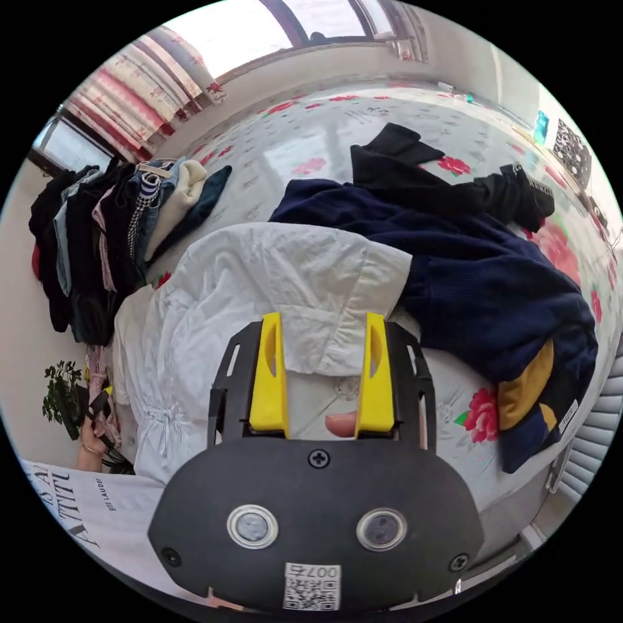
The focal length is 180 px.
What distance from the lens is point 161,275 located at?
0.50 m

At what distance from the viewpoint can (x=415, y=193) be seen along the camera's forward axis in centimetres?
20.9

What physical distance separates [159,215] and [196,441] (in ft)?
2.08

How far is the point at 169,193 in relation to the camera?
14.67 inches

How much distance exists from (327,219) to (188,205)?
0.47 metres

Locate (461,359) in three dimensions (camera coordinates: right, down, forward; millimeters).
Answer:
(205, 57, 195)

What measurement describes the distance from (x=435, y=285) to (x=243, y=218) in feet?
1.43

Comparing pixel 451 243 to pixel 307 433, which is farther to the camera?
pixel 307 433

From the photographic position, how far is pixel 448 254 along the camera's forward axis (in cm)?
18.8

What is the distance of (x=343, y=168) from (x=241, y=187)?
312 mm

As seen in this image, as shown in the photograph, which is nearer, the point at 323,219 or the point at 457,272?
the point at 457,272

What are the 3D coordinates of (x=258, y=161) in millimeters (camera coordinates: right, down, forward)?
(-181, -534, 477)

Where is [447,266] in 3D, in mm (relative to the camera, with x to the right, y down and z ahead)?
(165, -61, 180)

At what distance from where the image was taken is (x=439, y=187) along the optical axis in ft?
0.60

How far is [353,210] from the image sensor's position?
264 millimetres

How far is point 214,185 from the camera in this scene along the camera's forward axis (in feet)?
1.59

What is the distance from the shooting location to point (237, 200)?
1.432 ft

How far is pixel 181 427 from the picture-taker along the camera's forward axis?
291 mm

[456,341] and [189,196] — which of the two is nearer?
[456,341]

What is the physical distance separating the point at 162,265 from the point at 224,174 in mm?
398

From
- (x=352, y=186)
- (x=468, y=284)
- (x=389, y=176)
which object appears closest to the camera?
(x=468, y=284)

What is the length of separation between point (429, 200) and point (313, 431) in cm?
38.0

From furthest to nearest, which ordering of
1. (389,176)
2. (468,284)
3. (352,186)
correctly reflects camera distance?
(352,186), (389,176), (468,284)
